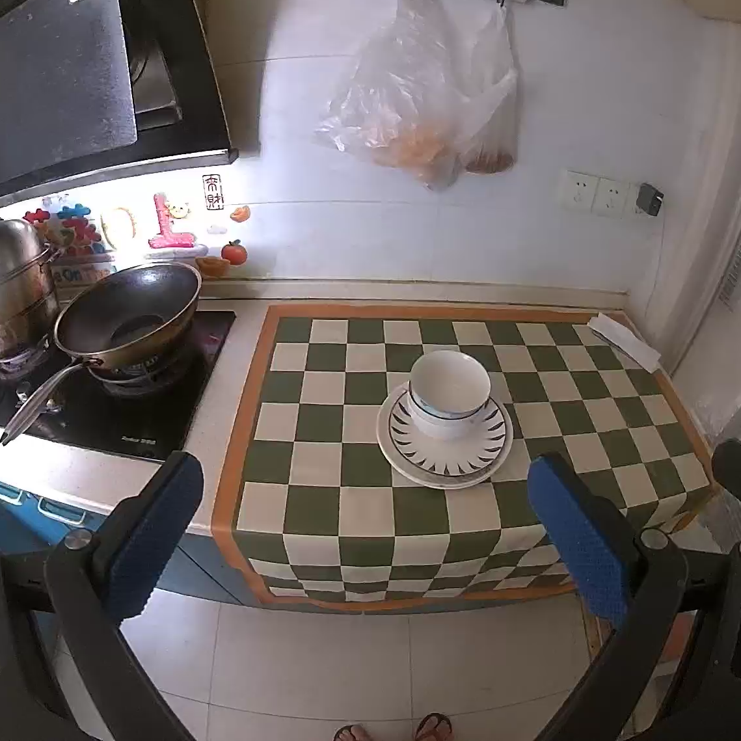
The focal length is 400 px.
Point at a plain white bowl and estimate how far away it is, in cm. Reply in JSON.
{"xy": [449, 381], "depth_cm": 57.2}
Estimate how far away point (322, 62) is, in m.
0.595
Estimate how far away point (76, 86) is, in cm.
39.9
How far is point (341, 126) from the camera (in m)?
0.570
